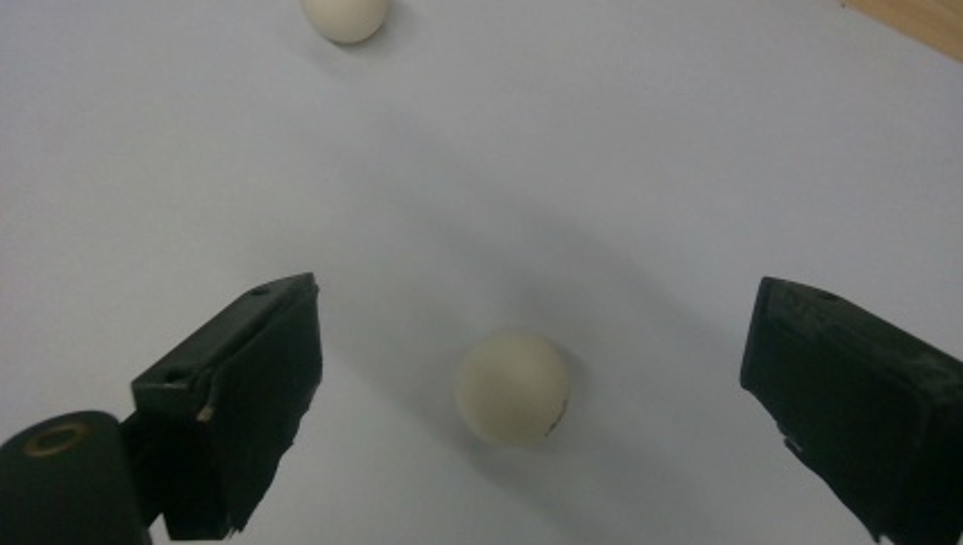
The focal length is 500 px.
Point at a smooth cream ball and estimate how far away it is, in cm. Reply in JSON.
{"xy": [512, 389], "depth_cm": 15.8}
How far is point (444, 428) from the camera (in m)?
0.187
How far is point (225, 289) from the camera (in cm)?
20.0
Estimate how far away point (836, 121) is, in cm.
24.5
